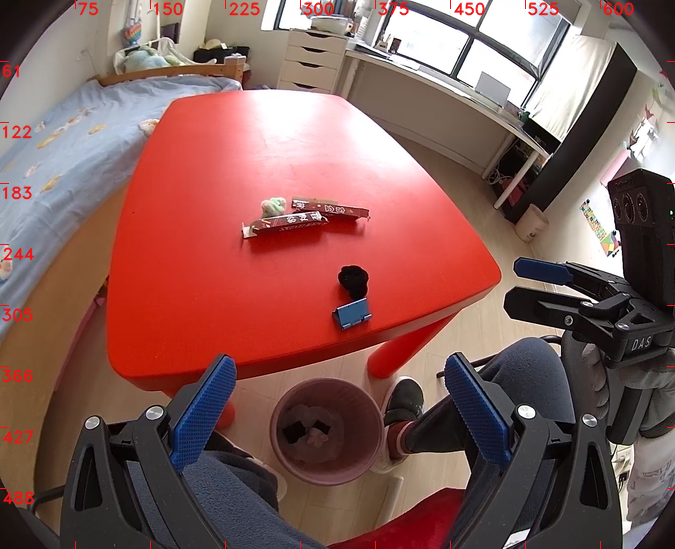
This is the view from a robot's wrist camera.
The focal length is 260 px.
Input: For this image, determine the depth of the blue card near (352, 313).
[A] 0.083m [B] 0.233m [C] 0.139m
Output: B
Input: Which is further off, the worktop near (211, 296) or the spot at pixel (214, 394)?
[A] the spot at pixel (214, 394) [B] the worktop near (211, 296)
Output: B
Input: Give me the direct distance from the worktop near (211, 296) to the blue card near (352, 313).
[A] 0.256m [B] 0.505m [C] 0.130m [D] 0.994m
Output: C
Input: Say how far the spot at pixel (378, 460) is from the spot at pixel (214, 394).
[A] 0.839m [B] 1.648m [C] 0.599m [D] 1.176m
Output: C
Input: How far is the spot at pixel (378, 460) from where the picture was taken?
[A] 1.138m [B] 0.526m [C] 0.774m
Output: B
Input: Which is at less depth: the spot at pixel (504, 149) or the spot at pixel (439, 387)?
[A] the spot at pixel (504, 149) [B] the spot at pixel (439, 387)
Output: B
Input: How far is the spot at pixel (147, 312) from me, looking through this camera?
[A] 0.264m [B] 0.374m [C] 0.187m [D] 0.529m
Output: C
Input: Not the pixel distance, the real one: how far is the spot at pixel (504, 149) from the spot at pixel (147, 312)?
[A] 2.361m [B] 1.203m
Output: A
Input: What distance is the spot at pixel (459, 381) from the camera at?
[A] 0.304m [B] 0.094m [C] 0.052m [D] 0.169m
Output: B
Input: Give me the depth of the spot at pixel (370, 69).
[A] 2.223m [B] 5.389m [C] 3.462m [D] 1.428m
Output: D
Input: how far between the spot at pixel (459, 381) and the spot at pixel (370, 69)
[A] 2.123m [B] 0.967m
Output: A
